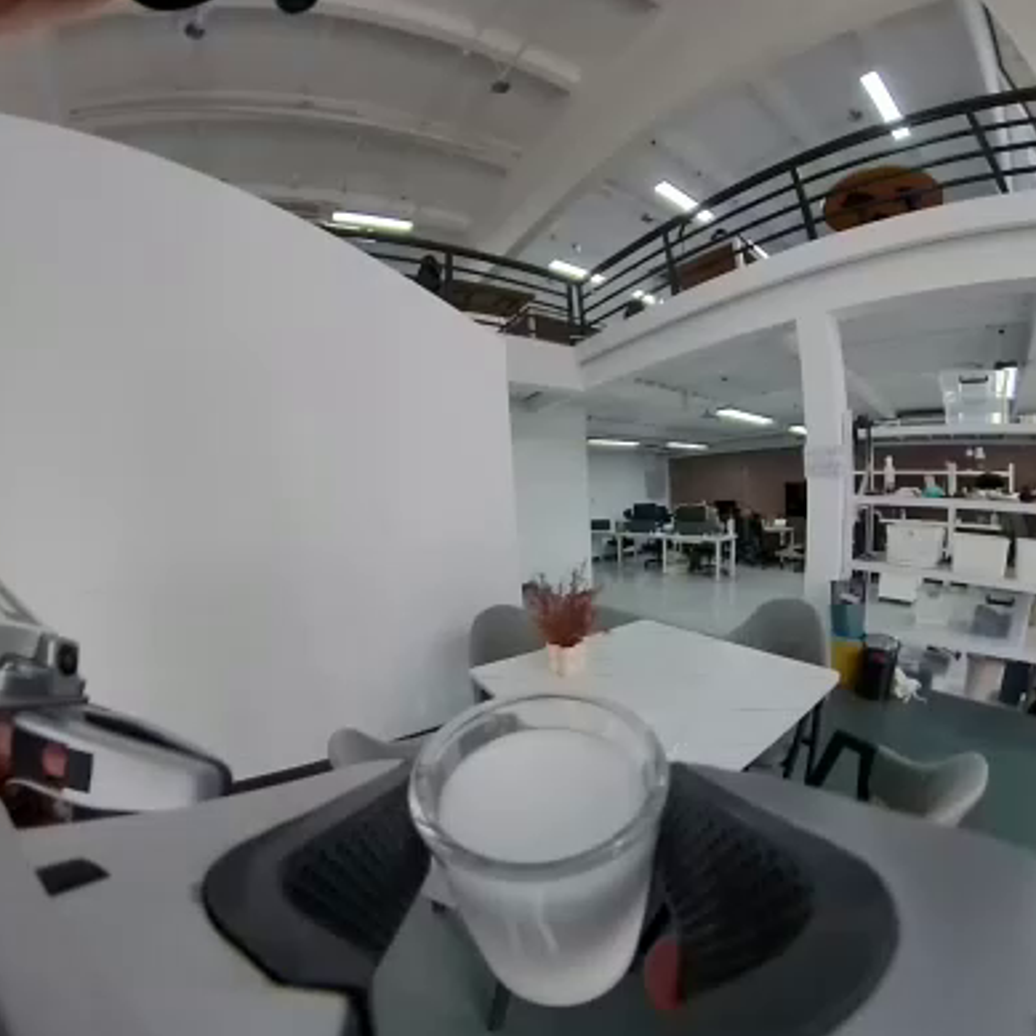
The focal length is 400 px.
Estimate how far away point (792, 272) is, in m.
1.935
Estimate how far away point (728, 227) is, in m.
2.651
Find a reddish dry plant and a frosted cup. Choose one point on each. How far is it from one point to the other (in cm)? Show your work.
Reddish dry plant: at (565, 608), depth ≈ 97.0 cm
Frosted cup: at (536, 797), depth ≈ 8.7 cm
Gap in the image plane ≈ 8.2 cm
Depth gap = 97.0 − 8.7 = 88.3 cm
Total distance = √(gap in the image plane² + depth gap²) = √(8.2² + 88.3²) = 88.7 cm
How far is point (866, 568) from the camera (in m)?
2.116
